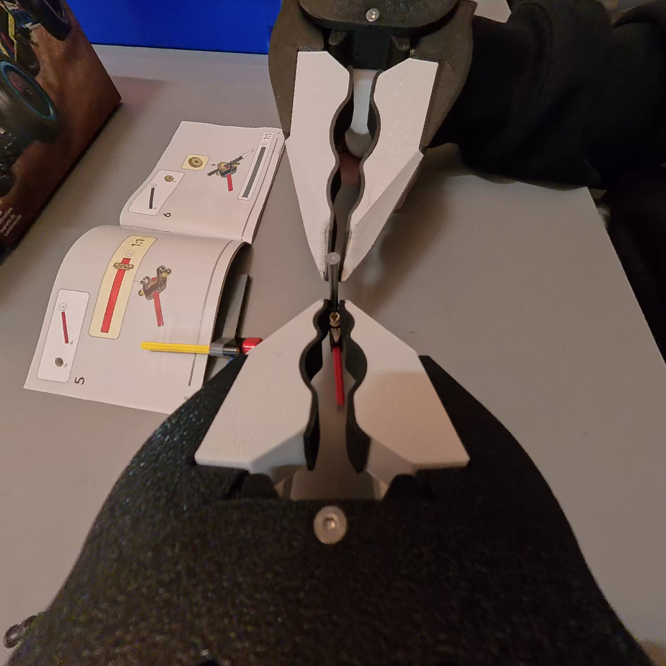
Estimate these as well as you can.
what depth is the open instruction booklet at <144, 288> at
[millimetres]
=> 173 millimetres.
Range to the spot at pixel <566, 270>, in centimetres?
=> 20.7 centimetres.
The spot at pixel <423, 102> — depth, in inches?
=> 4.8 inches.
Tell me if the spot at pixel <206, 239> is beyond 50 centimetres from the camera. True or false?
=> False.
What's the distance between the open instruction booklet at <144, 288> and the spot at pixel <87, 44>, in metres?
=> 0.244 metres.
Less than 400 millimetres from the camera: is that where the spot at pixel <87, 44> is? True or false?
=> True.
